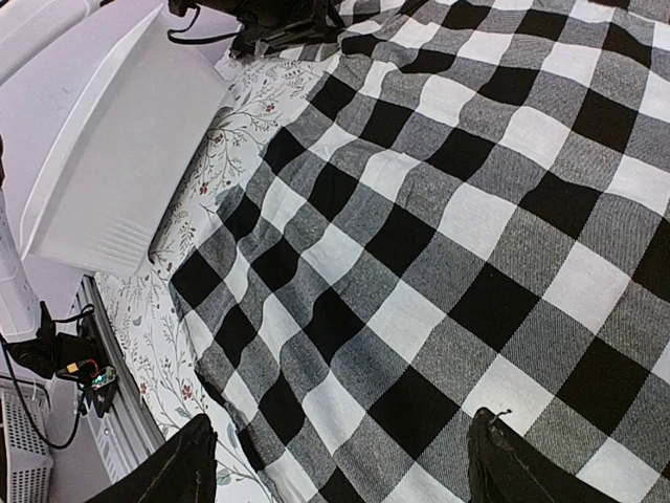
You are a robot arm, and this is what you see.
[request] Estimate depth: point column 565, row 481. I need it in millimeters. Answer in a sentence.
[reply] Seen from the camera, point column 565, row 481 lies at a depth of 51 millimeters.
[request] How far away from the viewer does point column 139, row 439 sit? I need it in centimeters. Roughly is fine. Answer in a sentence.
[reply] The estimated depth of point column 139, row 439 from the camera is 33 centimeters.
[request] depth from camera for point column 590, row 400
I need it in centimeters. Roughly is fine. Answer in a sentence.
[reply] The distance from the camera to point column 590, row 400 is 14 centimeters.
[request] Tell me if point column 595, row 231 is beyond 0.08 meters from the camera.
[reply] yes
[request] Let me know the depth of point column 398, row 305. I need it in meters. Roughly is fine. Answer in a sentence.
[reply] The distance from the camera to point column 398, row 305 is 0.22 meters.
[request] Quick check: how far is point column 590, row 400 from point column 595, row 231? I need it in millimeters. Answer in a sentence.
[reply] Point column 590, row 400 and point column 595, row 231 are 93 millimeters apart.
